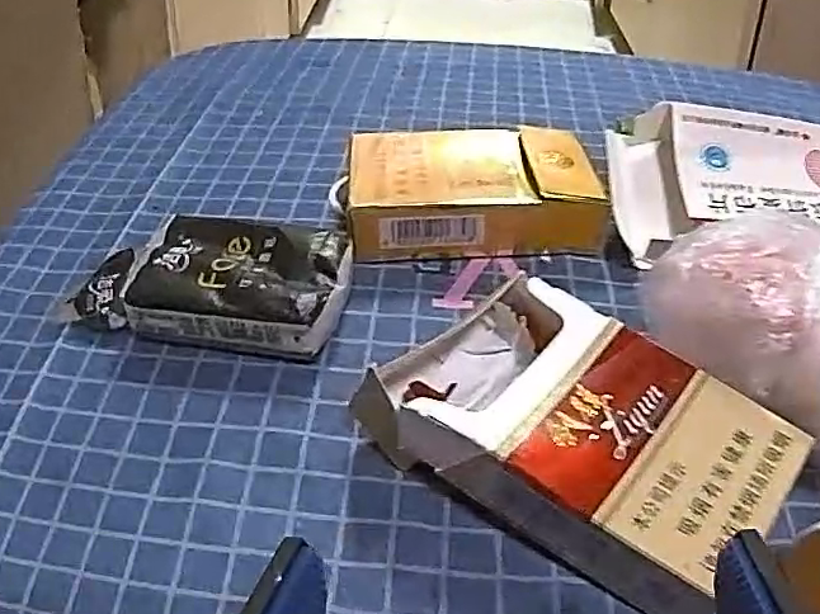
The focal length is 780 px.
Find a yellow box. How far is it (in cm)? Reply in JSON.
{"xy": [424, 188], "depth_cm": 26.4}
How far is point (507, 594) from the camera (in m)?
0.17
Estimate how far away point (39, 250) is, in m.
0.26
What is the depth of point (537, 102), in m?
0.39
